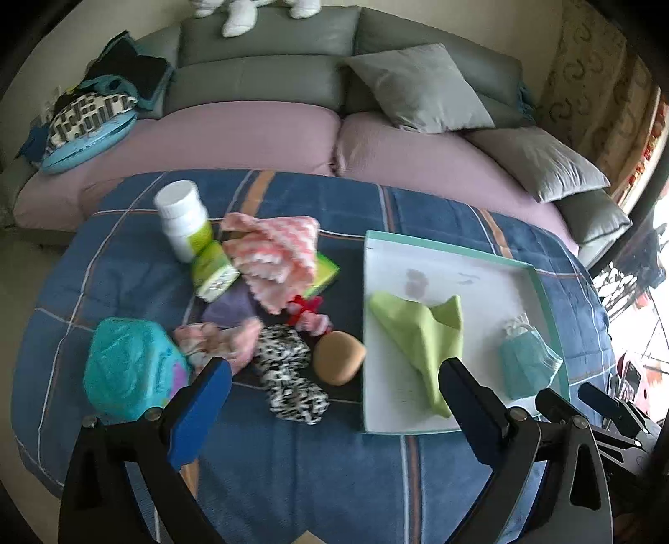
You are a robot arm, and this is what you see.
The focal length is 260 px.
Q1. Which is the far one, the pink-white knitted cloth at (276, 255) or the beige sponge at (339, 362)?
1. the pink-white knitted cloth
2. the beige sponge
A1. 1

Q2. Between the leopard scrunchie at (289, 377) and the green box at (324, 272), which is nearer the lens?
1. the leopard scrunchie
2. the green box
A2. 1

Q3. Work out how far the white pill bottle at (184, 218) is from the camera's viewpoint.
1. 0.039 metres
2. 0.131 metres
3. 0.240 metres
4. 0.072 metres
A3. 3

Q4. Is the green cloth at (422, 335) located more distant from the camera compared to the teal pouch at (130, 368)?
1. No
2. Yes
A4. 2

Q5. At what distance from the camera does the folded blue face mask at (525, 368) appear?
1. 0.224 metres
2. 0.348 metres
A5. 1

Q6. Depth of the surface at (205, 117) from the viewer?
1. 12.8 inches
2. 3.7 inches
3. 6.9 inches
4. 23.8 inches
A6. 4

